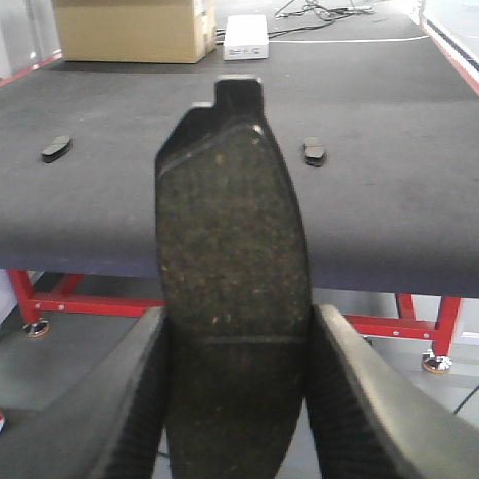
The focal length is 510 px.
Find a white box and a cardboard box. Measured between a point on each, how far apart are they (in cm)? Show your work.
White box: at (246, 35), depth ≈ 169.2 cm
Cardboard box: at (106, 25), depth ≈ 157.9 cm
Gap in the image plane ≈ 43.5 cm
Depth gap = 169.2 − 157.9 = 11.3 cm
Total distance = √(gap in the image plane² + depth gap²) = √(43.5² + 11.3²) = 44.9 cm
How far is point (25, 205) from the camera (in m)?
0.80
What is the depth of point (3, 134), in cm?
108.0
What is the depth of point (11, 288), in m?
1.68
